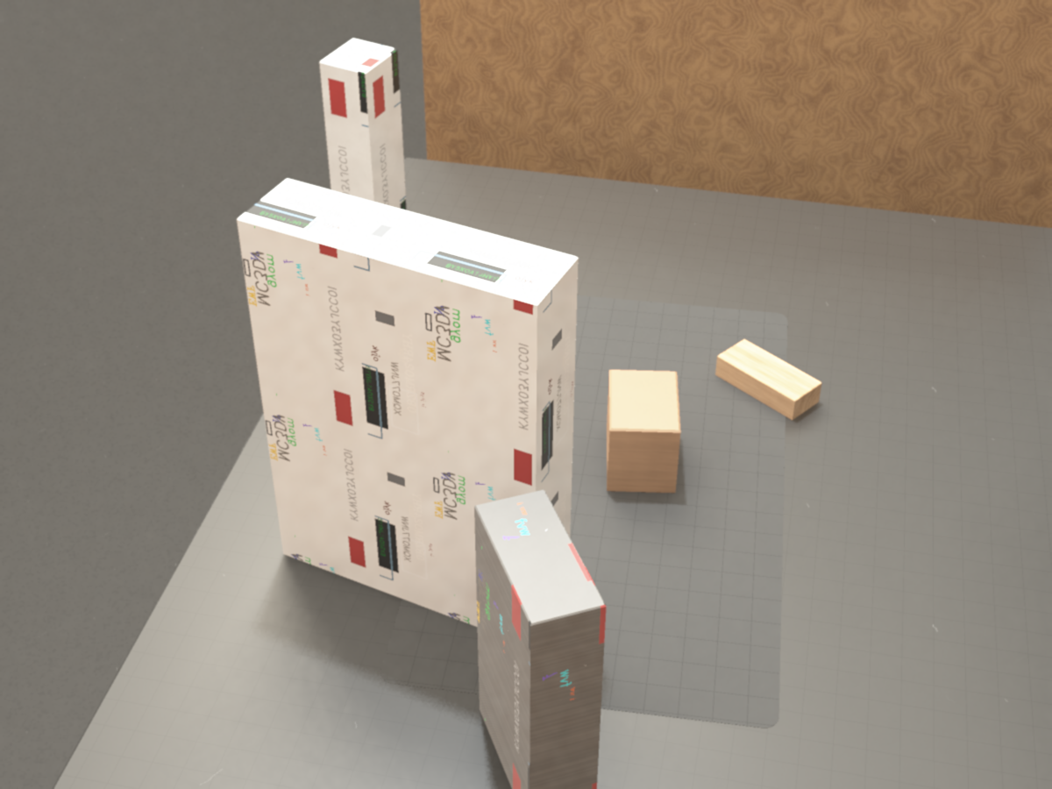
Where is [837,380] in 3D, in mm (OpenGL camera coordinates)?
(243, 11, -1155)

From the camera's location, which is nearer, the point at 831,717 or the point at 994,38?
the point at 831,717

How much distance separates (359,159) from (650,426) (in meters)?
0.33

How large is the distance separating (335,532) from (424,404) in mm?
151

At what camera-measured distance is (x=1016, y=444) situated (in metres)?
1.09

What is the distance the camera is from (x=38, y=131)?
272.6 centimetres

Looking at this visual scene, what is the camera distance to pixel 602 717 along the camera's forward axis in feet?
2.93

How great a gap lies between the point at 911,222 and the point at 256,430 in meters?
0.62

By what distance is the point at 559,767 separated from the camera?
2.637 feet

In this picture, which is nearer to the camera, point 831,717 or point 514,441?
point 514,441

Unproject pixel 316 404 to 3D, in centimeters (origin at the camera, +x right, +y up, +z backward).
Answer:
(-12.7, -0.6, -89.8)

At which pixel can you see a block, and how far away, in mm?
[643, 431], 1016 mm

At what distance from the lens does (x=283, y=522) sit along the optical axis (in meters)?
0.98

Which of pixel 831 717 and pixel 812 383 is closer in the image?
pixel 831 717

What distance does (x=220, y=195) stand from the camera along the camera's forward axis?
2.55m

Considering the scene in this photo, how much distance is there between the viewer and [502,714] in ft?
2.74

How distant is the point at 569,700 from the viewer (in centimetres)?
77.2

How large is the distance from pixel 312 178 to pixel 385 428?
1782 mm
